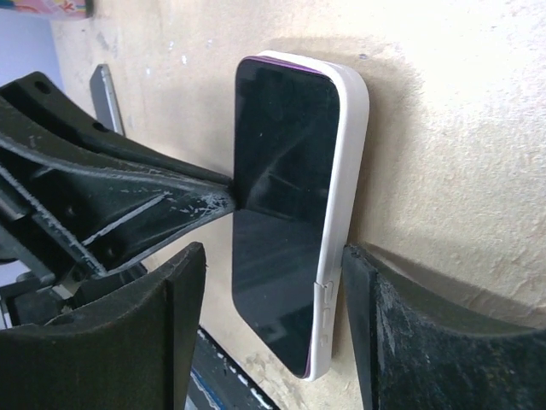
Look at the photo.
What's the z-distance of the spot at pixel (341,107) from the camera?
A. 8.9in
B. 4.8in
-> B. 4.8in
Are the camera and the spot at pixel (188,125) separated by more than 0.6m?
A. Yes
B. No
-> B. No
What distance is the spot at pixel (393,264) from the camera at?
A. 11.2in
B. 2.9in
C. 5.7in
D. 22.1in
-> C. 5.7in
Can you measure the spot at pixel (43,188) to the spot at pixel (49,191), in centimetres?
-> 0.3cm
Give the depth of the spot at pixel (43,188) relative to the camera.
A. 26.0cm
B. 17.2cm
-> B. 17.2cm
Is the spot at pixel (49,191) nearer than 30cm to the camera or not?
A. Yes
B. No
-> A. Yes
